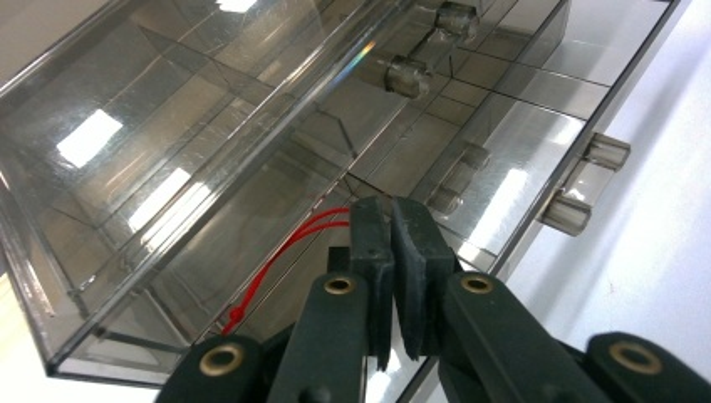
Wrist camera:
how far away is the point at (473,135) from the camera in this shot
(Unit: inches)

6.2 inches

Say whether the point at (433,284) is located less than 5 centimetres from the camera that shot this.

No

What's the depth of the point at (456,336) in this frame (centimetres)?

6.8 centimetres

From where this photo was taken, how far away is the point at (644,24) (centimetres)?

20.1 centimetres

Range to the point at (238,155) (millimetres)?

81 millimetres

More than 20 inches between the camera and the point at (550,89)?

No

